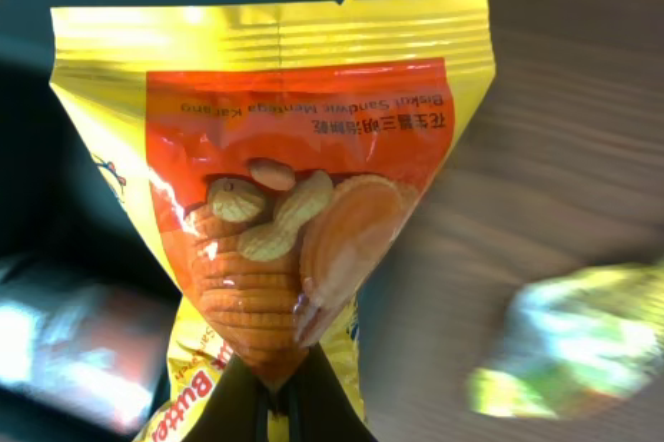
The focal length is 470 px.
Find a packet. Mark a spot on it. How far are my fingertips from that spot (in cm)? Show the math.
Where the fingertips would meet: at (269, 365), depth ≈ 9.5 cm
Packet: at (600, 323), depth ≈ 22.3 cm
Ahead = object depth - fingertip depth = 22.3 - 9.5 = 12.8 cm
Right of the fingertips ≈ 16.0 cm
Down from the fingertips ≈ 2.8 cm
Straight-line distance = √(ahead² + right² + down²) = √(12.8² + 16.0² + 2.8²) = 20.7 cm
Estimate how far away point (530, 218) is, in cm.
24.2
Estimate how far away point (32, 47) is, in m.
0.194
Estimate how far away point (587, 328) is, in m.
0.225
